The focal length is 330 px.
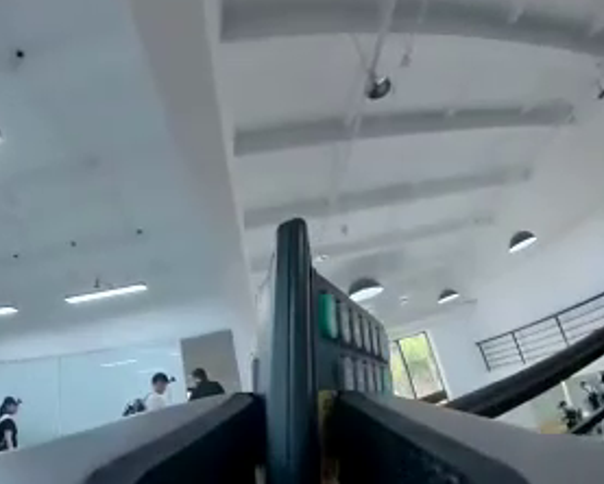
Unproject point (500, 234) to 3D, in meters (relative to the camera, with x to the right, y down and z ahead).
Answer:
(4.421, -0.165, 6.736)

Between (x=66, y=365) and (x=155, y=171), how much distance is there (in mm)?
3945

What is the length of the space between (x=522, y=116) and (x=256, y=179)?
4.062 metres

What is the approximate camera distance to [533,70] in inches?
138.56

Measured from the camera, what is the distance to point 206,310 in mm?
5524

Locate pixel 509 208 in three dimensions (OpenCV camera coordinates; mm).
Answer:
(4445, -719, 6415)

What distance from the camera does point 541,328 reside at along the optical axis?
5.825 metres

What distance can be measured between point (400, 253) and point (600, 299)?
4.149 m

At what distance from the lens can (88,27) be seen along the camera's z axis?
192.0 centimetres

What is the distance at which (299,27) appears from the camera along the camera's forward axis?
2.314 meters

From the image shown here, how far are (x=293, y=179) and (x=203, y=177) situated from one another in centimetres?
302.4

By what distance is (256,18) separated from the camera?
88.68 inches

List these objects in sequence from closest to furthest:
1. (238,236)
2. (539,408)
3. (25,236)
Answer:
1. (238,236)
2. (25,236)
3. (539,408)

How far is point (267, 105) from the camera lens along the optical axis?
3260 mm

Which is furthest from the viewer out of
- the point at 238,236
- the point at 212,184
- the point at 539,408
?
the point at 539,408

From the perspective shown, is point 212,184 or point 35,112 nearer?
point 212,184

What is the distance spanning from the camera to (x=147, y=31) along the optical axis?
2.687ft

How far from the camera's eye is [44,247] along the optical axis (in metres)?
4.164

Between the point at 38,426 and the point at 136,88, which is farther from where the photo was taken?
the point at 38,426

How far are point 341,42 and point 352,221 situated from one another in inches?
129.50

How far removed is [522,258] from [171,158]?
7.020 metres

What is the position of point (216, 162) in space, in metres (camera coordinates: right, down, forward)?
(-0.384, -0.361, 1.438)

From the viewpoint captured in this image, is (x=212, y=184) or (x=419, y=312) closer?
(x=212, y=184)
